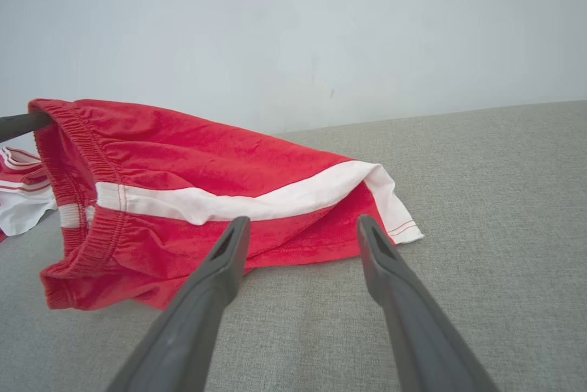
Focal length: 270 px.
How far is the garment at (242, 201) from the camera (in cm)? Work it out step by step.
Actual span ~ 27.6 cm
Edges: (58, 204), (398, 199)
Span in pixels = sqrt((398 - 58)**2 + (204 - 199)**2) = 340 px
Distance from the camera = focal length * actual span / span in pixels = 270 * 27.6 / 340 = 21.9 cm
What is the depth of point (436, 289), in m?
0.184
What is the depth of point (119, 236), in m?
0.180
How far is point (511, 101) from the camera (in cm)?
48.6
